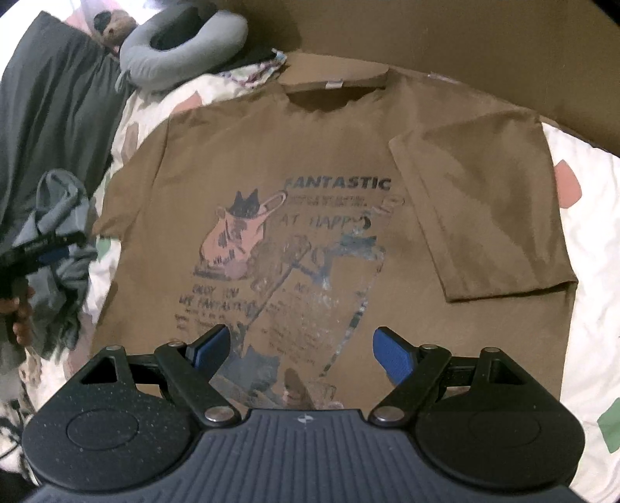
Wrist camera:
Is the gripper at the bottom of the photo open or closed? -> The gripper is open, with its two fingers spread apart.
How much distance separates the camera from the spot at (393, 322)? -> 22.5 centimetres
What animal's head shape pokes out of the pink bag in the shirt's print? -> A dark cat's
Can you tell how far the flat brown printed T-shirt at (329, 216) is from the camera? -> 28.2 centimetres
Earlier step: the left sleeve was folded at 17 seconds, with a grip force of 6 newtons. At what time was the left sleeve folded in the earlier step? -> At 17 seconds
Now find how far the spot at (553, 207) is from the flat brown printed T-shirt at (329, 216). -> 23.2 centimetres
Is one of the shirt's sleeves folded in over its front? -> Yes, one is.
